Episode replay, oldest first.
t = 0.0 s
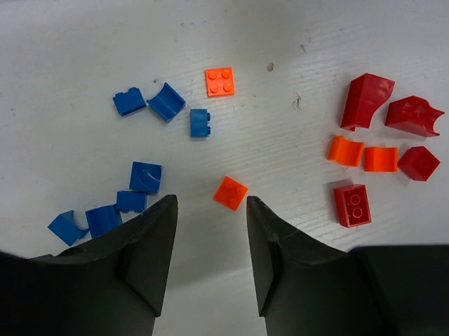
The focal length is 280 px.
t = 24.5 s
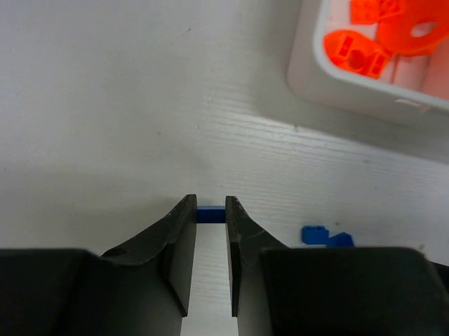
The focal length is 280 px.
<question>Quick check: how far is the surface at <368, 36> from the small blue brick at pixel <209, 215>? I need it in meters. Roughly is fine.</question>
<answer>About 0.16 m</answer>
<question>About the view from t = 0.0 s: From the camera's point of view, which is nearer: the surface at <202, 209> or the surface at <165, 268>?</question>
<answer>The surface at <165, 268></answer>
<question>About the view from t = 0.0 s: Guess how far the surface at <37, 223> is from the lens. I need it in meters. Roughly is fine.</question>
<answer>About 0.15 m</answer>
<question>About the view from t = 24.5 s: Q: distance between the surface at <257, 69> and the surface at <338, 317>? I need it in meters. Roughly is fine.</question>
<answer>About 0.17 m</answer>
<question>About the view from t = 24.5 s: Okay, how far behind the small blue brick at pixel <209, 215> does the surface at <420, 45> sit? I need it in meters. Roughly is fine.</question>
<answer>About 0.03 m</answer>
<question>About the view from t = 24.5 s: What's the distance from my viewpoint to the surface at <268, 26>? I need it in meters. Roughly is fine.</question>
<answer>About 0.18 m</answer>
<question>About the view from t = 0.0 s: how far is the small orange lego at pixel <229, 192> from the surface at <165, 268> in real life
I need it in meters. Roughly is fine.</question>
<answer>About 0.06 m</answer>
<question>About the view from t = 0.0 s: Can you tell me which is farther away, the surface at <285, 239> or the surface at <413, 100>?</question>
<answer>The surface at <413, 100></answer>
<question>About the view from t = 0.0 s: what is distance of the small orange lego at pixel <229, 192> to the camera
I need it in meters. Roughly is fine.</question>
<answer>About 0.16 m</answer>
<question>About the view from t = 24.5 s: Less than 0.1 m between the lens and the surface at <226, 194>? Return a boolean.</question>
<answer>False</answer>
